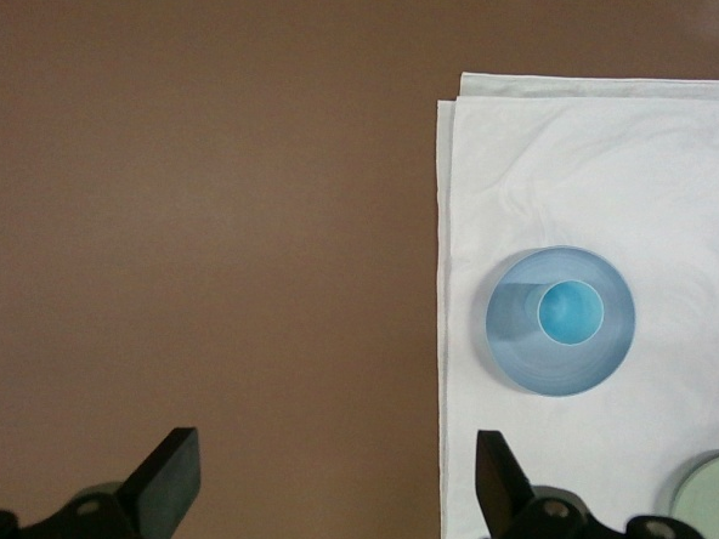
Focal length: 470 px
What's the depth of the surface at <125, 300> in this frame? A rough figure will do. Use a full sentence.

The distance between the camera and the surface at <125, 300> comes out to 64 cm.

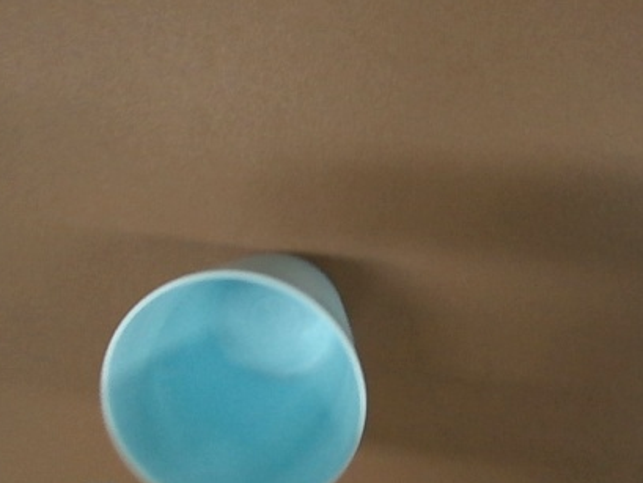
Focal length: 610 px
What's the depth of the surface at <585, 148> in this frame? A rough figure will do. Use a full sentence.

The distance between the camera and the surface at <585, 148> comes out to 23 cm.

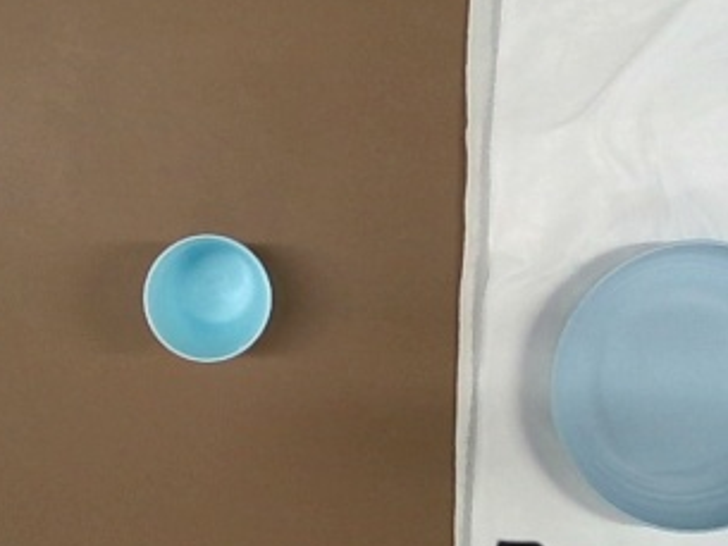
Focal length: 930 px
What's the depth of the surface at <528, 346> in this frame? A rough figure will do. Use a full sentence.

The distance between the camera and the surface at <528, 346> comes out to 65 cm.

